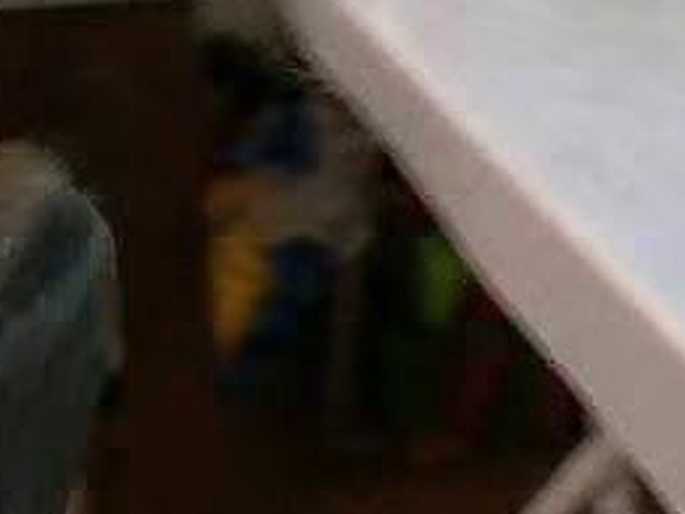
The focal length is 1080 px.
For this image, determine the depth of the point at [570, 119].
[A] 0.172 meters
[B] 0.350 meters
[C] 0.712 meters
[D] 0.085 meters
[B]
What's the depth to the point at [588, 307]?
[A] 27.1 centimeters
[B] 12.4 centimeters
[A]
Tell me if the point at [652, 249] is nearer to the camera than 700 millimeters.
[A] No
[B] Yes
[B]
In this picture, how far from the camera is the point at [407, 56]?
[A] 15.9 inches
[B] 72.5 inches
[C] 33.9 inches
[A]
